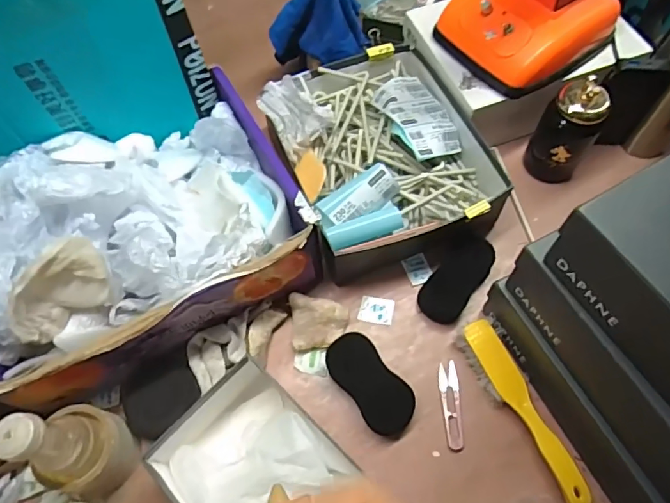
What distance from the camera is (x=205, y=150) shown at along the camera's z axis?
0.655 metres

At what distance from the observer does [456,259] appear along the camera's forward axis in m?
0.658

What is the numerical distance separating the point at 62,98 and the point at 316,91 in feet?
1.149

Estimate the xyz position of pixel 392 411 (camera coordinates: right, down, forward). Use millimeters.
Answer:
(70, 197, 603)

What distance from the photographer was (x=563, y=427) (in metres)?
0.581

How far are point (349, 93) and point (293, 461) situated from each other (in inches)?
20.31

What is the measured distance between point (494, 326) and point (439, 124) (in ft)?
0.960

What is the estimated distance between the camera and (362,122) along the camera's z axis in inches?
28.65

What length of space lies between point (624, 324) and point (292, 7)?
0.598 meters

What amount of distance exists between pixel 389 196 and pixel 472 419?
0.986ft

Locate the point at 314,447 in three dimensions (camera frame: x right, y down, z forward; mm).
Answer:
(-21, 204, 511)

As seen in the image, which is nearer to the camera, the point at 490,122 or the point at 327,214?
the point at 327,214

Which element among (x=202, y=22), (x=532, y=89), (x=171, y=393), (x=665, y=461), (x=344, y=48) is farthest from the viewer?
(x=202, y=22)

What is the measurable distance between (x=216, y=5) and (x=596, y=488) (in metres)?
1.010

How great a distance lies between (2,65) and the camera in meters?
0.530

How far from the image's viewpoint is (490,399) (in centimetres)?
60.2

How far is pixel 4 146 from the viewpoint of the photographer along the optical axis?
602mm

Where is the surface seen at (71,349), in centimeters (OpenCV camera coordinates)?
(-29.4, 10.9, 54.7)

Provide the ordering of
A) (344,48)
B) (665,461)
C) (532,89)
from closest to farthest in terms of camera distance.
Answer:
(665,461)
(532,89)
(344,48)

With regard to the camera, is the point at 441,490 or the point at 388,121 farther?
the point at 388,121

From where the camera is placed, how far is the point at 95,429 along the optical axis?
20.71 inches

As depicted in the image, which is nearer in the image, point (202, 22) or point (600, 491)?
point (600, 491)

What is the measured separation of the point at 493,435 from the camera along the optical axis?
1.912ft
